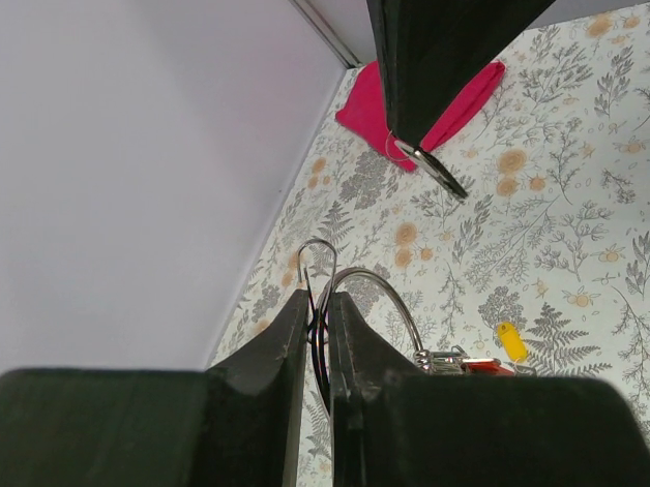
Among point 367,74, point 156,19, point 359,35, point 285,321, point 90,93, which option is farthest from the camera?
point 359,35

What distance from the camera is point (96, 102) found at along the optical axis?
645 millimetres

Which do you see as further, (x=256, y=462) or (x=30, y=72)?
(x=30, y=72)

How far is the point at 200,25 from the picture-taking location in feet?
2.406

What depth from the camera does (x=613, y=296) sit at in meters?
0.418

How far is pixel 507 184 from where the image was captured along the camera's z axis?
551 millimetres

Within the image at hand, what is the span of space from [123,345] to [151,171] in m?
0.322

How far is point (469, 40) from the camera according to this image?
14.4 cm

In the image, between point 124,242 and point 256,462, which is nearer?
point 256,462

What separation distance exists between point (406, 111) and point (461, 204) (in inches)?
18.21

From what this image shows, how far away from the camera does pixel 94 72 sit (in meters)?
0.637

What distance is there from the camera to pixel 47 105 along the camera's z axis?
602mm

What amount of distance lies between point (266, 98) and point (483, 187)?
0.499 m

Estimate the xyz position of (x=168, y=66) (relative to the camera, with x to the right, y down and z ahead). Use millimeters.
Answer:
(-277, -312, 709)

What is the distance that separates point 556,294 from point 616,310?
59mm

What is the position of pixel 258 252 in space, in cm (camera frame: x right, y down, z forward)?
(-14.4, 2.0, 87.1)

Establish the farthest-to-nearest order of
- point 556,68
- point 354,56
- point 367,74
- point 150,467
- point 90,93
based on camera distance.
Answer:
point 354,56, point 367,74, point 90,93, point 556,68, point 150,467

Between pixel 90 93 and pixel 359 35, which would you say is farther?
pixel 359 35

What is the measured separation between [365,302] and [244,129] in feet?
1.459

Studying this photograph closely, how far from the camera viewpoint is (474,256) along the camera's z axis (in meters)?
0.539

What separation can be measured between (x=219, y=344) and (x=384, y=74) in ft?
2.514

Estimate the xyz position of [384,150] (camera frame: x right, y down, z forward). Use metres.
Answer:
(0.107, -0.168, 0.727)

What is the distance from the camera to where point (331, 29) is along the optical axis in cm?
90.0
